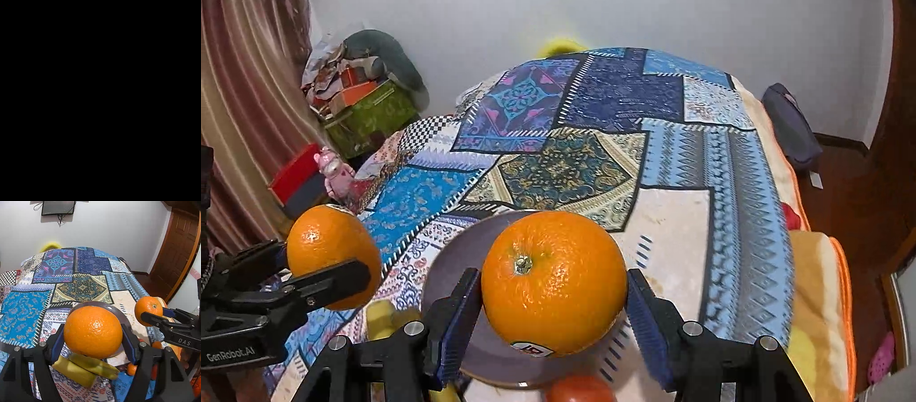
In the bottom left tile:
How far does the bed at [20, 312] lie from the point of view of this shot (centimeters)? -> 23.4 centimeters
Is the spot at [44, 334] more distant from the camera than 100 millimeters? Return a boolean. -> true
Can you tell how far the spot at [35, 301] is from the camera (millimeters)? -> 300 millimeters
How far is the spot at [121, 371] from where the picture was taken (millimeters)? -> 186 millimeters
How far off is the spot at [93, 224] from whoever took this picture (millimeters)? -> 991 millimeters
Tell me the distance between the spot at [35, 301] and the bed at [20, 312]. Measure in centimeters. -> 7.9 centimeters
